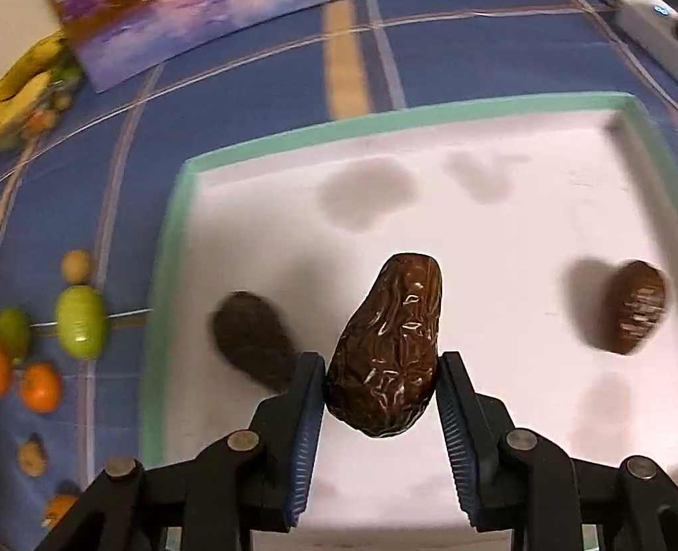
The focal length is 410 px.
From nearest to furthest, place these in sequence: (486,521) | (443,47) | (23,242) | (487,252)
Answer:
1. (486,521)
2. (487,252)
3. (443,47)
4. (23,242)

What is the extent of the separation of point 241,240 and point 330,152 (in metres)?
0.078

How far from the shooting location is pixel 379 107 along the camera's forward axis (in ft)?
0.843

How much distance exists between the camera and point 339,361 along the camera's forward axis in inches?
4.46

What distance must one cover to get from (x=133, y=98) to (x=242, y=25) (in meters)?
0.138

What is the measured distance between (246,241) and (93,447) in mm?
177

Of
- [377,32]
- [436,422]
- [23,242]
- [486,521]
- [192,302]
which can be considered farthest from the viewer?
[23,242]

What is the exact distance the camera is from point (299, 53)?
12.25 inches

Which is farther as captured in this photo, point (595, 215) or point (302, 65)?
point (302, 65)

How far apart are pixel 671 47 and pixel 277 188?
0.324m

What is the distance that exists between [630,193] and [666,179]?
2.6 centimetres

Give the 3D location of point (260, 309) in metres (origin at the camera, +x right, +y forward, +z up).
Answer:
(-0.038, 0.195, -0.017)

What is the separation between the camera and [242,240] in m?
0.248

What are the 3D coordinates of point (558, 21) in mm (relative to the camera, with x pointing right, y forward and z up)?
(184, 263, 218)

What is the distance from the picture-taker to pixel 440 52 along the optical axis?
0.270 meters

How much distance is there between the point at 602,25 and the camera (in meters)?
0.252

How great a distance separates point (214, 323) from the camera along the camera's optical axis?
0.197 meters

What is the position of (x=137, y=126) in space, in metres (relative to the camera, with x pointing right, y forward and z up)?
(-0.193, 0.335, 0.137)

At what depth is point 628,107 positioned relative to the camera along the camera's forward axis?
0.625 ft

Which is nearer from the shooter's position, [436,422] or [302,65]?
[436,422]

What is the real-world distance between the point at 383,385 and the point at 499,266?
0.404 ft

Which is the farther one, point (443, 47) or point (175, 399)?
point (443, 47)

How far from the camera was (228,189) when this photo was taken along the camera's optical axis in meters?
0.267
